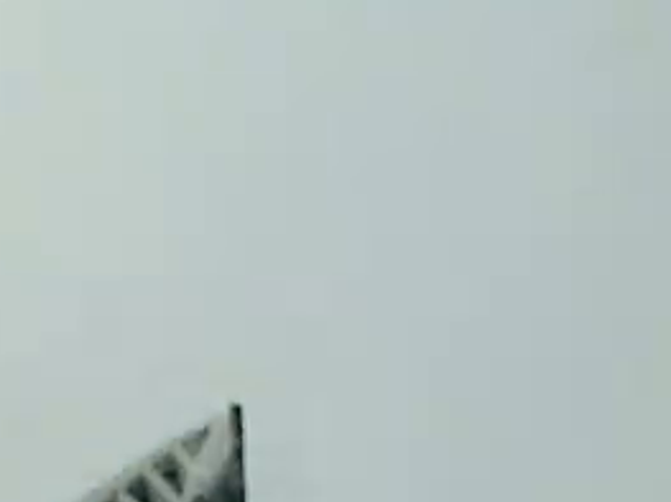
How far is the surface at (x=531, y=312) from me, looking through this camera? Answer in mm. Depth: 521 millimeters.
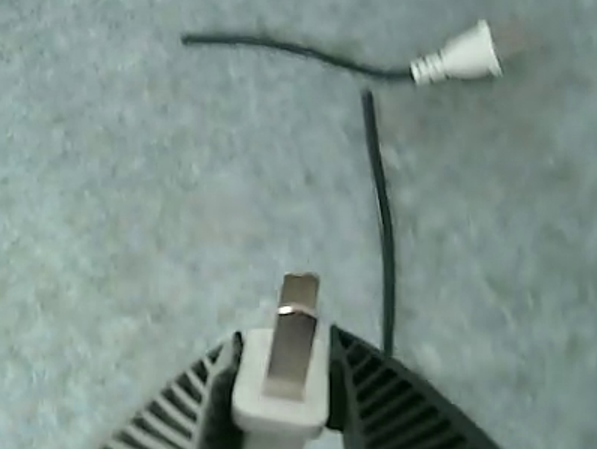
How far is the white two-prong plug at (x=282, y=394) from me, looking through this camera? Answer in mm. Depth: 110 millimeters.
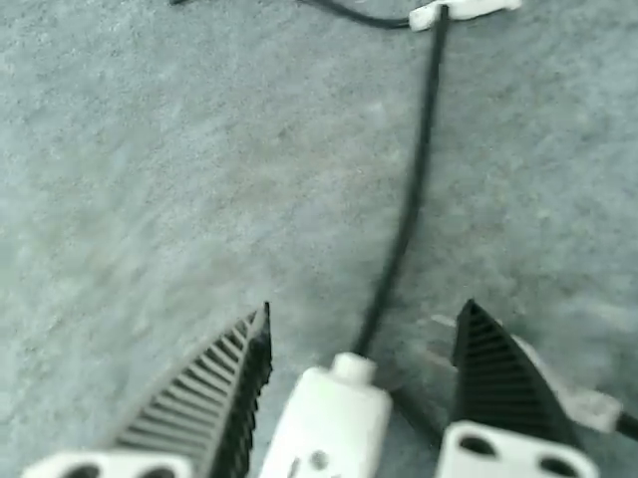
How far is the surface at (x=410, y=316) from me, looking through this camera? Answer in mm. Depth: 157 millimeters.
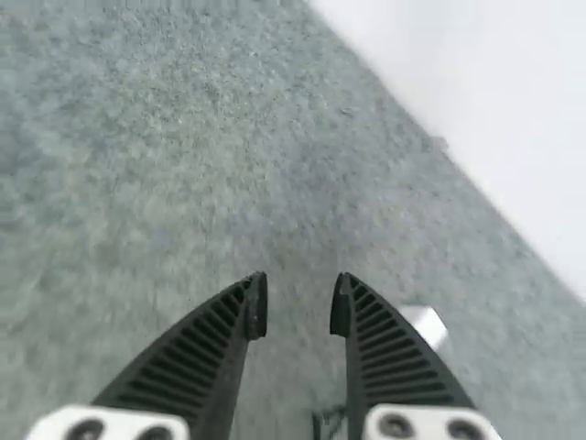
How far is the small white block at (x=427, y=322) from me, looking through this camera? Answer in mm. Depth: 299 millimeters.
